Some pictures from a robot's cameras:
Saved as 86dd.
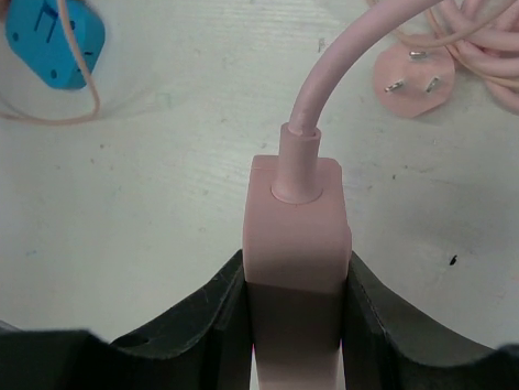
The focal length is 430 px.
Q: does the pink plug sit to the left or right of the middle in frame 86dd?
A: Right.
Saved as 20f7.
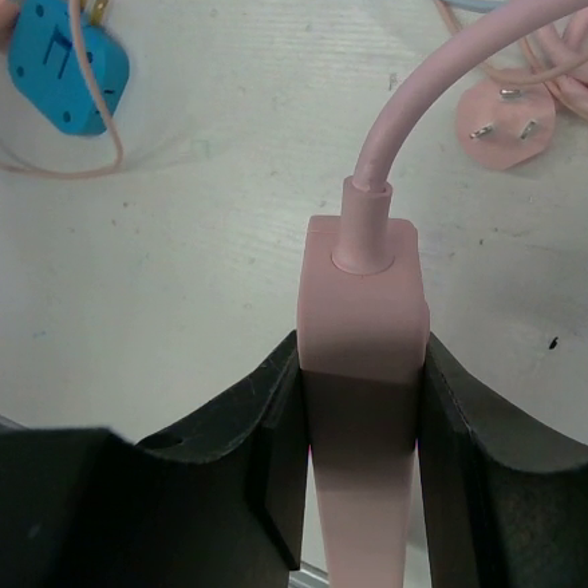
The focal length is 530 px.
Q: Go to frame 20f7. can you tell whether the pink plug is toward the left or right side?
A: Right.
